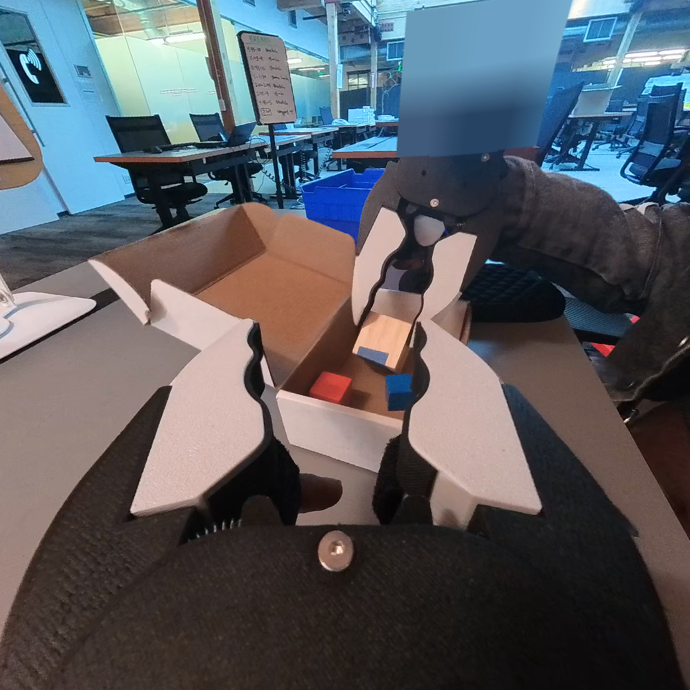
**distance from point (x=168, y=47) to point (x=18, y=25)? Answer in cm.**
approx. 161.3 cm

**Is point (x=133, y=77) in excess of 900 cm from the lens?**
no

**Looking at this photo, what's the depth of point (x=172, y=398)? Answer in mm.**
approx. 84 mm

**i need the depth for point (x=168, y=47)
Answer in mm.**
approx. 4200 mm

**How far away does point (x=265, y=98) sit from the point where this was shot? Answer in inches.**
approx. 55.7 in

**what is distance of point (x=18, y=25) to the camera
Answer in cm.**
approx. 322.8 cm

